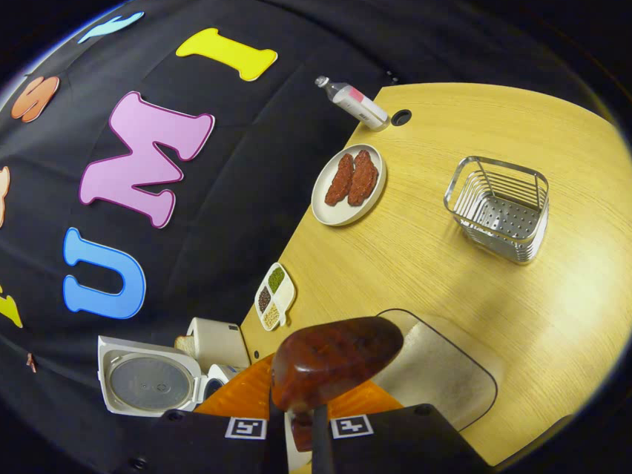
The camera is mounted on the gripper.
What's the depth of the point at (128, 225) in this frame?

49.7 cm.

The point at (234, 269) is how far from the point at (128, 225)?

35.4 cm.

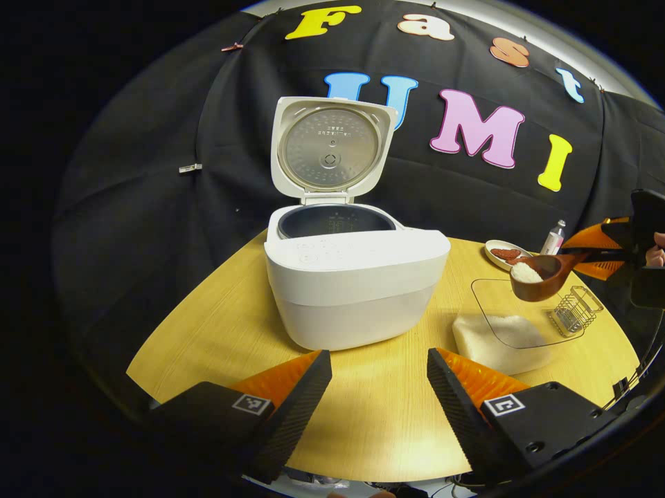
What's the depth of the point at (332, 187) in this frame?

45.1 cm.

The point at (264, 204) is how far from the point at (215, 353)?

67.9 cm.

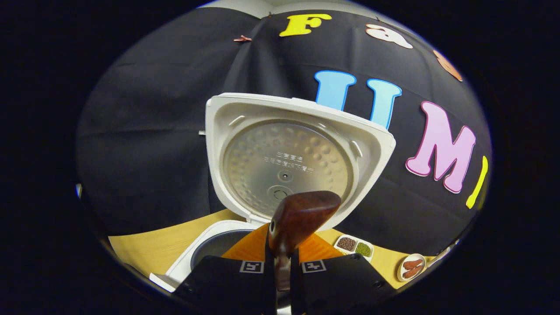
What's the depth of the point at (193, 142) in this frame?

61.1 cm.

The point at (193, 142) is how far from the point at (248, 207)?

57.9 cm.

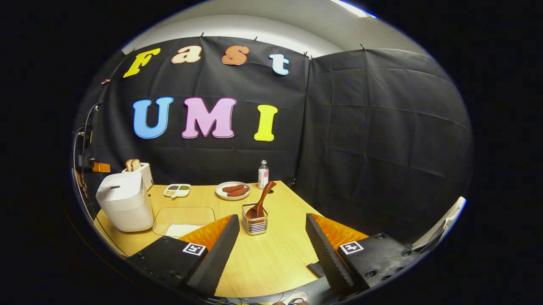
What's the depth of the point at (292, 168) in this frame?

119.3 cm.

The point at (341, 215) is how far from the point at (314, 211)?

48.0 cm.

